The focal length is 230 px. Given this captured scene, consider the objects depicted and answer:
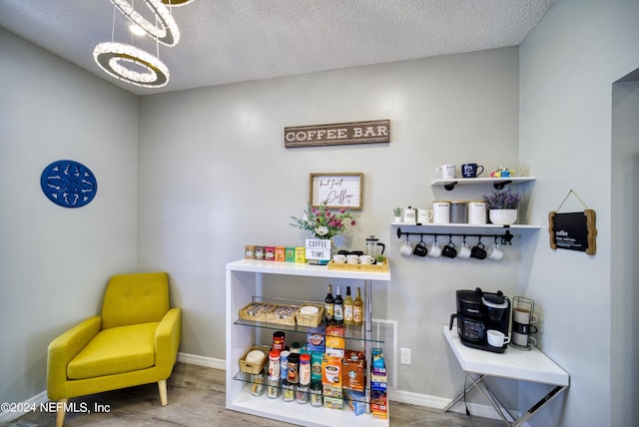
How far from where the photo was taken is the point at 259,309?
1.87m

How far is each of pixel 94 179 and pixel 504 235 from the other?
343cm

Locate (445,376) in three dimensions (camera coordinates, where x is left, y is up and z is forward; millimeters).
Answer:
(-961, -1242, 1771)

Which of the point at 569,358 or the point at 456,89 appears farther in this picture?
the point at 456,89

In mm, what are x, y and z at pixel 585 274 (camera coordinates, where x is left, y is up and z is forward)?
(-1299, -300, 1136)

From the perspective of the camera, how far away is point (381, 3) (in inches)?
54.1

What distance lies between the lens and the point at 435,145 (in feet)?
5.91

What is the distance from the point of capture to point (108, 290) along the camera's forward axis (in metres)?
2.13

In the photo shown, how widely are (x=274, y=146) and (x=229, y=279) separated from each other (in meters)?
1.20

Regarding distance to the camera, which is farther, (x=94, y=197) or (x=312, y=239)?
(x=94, y=197)

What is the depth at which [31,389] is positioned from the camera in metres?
1.71

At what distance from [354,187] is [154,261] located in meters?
2.19

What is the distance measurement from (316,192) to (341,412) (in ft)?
5.45

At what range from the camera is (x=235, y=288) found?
1806 millimetres

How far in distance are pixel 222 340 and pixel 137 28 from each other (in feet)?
8.30

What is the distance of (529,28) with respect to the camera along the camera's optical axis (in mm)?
1533

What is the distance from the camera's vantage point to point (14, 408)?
1.62 meters

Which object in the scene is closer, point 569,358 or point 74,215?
point 569,358

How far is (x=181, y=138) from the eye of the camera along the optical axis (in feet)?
7.70

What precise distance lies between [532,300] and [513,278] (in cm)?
18

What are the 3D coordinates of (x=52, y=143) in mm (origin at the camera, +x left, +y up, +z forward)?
(2108, 556, 1837)
